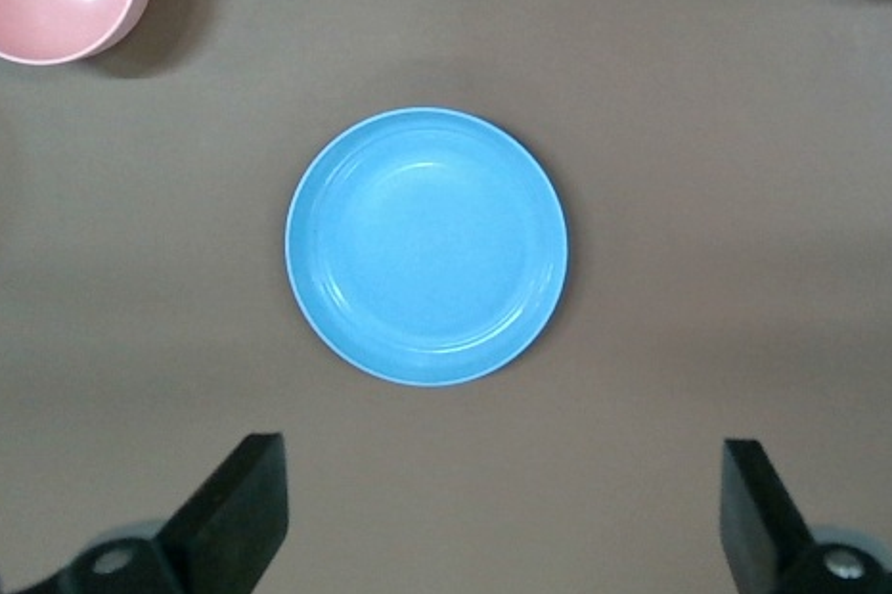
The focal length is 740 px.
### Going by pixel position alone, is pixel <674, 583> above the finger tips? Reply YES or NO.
NO

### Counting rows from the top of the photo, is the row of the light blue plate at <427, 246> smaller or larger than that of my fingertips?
smaller

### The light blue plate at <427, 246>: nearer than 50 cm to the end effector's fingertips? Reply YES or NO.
YES

